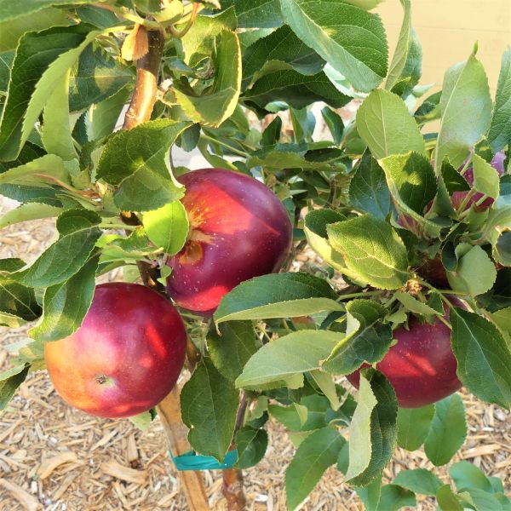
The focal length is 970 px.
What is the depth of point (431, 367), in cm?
57.6
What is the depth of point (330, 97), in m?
0.596
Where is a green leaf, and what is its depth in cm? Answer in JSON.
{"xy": [277, 298], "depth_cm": 52.3}
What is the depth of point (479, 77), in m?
0.531
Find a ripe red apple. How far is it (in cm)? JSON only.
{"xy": [226, 237], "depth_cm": 56.7}
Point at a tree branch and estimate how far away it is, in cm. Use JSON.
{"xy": [146, 82], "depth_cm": 51.8}
